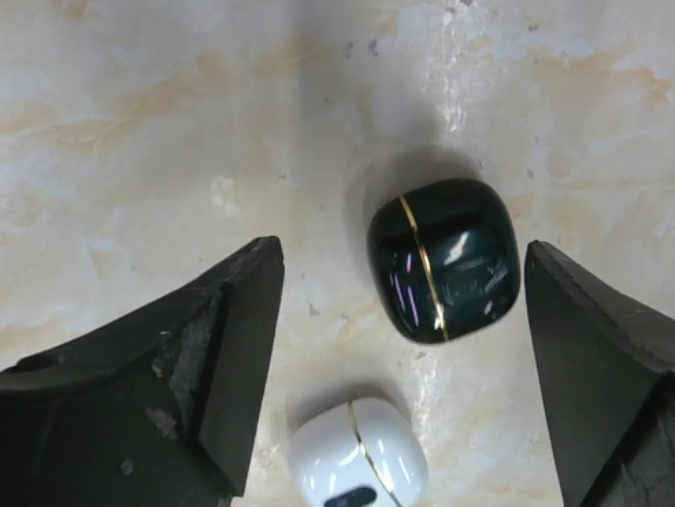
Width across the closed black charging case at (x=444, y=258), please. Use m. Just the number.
0.042
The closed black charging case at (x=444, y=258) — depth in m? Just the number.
0.168
